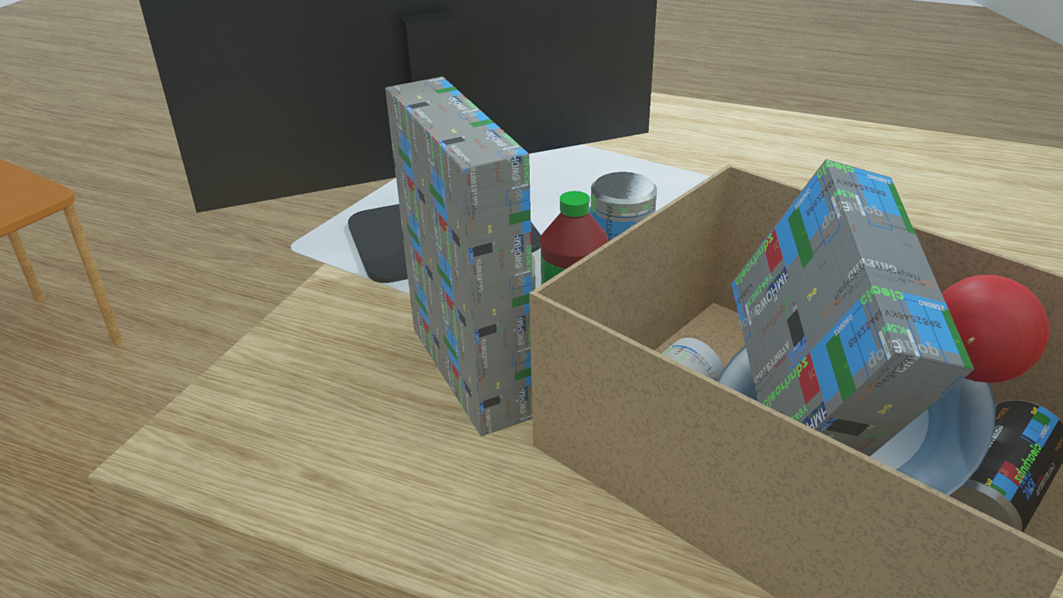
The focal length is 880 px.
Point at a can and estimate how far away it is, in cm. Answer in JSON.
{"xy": [1016, 464], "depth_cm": 67.6}
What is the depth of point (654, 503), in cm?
72.0
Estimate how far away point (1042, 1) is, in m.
4.300
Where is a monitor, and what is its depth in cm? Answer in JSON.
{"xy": [332, 67], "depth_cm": 95.0}
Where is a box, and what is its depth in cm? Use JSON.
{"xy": [847, 313], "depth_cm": 62.9}
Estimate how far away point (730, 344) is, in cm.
91.8
